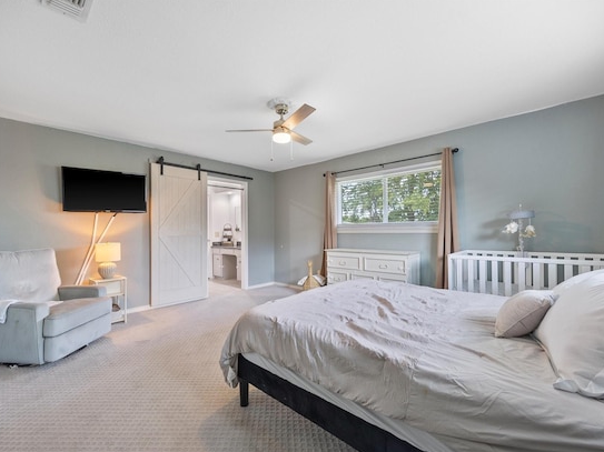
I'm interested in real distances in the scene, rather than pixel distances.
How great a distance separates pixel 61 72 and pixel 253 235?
3977 mm

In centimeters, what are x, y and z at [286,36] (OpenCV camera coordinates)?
(-12, -132, 195)

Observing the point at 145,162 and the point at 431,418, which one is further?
the point at 145,162

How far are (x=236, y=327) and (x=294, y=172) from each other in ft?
14.3

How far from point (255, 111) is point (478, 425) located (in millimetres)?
3106

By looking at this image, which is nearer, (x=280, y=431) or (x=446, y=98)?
(x=280, y=431)

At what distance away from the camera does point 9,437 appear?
154 centimetres

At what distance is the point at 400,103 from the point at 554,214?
2.10 metres

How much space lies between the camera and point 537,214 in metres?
3.32

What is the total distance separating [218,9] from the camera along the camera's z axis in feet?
5.56

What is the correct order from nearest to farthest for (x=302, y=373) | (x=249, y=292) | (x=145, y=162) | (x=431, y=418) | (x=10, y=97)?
1. (x=431, y=418)
2. (x=302, y=373)
3. (x=10, y=97)
4. (x=145, y=162)
5. (x=249, y=292)

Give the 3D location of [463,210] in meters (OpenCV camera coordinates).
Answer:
(2.11, -0.20, 3.79)

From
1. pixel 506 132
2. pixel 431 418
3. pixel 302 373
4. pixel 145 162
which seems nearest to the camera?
pixel 431 418

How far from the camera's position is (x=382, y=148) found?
15.1 feet

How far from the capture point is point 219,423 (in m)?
1.73

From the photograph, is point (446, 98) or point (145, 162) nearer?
point (446, 98)

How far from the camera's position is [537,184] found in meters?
3.32

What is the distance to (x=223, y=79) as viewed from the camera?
2436 mm

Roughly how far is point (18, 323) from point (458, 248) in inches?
189

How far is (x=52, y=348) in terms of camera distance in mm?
2344

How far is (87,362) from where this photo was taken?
246cm

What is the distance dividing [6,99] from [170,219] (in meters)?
2.29

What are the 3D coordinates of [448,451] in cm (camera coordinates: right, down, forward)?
(54, 84, 104)
